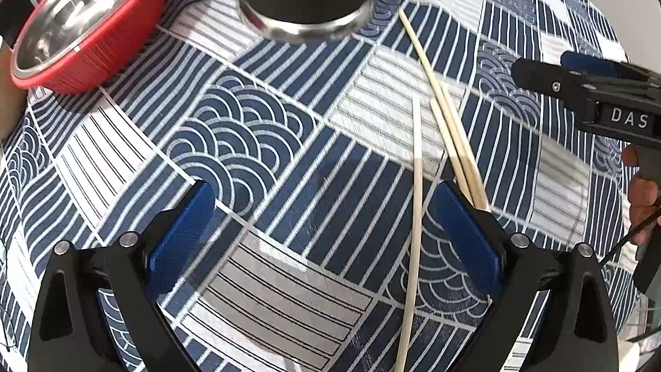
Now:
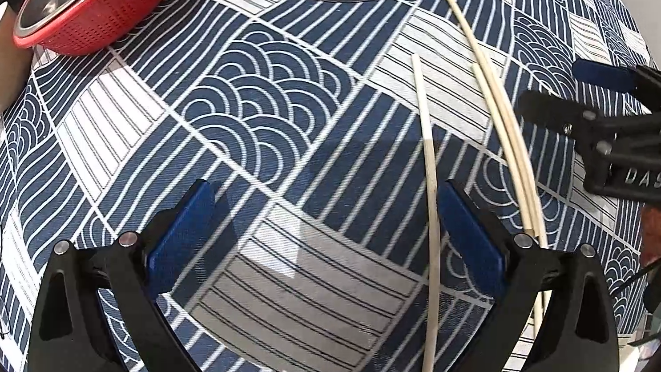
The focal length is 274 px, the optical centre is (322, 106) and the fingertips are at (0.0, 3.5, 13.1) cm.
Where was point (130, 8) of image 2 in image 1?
[117, 51]
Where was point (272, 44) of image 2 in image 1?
[243, 91]
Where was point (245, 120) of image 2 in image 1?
[221, 160]
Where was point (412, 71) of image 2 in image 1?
[369, 111]
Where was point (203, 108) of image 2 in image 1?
[185, 148]
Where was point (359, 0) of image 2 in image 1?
[324, 41]
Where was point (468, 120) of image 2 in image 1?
[423, 154]
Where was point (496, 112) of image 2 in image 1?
[451, 144]
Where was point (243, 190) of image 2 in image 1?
[221, 219]
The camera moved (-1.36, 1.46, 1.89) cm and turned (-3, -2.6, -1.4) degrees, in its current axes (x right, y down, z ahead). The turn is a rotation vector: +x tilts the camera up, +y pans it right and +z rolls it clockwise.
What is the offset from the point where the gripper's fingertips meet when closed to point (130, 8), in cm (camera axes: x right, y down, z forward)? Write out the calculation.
In image 1: (117, 51)
Lens distortion: too large to triangulate
Depth: about 13.3 cm
Right of the camera: about -12.1 cm
Down from the camera: about -6.1 cm
Offset = (right, down, depth) - fingertips = (-12.1, -6.1, 13.3) - (0.0, 3.5, 13.1) = (-12.1, -9.6, 0.2) cm
Would the fingertips close on that exact spot? no
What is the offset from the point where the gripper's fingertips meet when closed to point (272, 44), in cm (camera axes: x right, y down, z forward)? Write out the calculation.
In image 1: (243, 91)
Lens distortion: small
Corrected for the turn = (243, 91) rotated by (3, 2.6, 1.4) degrees = (257, 75)
Disparity in y = 75 - 44 = 31 px
Pixels from centre = 75 - 106 = -31 px
Depth = (focal length * move down - pixels from centre * move ahead) / disparity = (274 * 1.46 - (-31) * 1.89) / 31 = (400.04 - (-58.59)) / 31 = 458.63 / 31 = 14.8 cm
Right of the camera = (x - centre x) * depth / focal length = (272 - 322) * 14.8 / 274 = -2.7 cm
Down from the camera = (y - centre y) * depth / focal length = (44 - 106) * 14.8 / 274 = -3.3 cm
Offset = (right, down, depth) - fingertips = (-2.7, -3.3, 14.8) - (0.0, 3.5, 13.1) = (-2.7, -6.8, 1.7) cm
Would the fingertips close on that exact spot? no
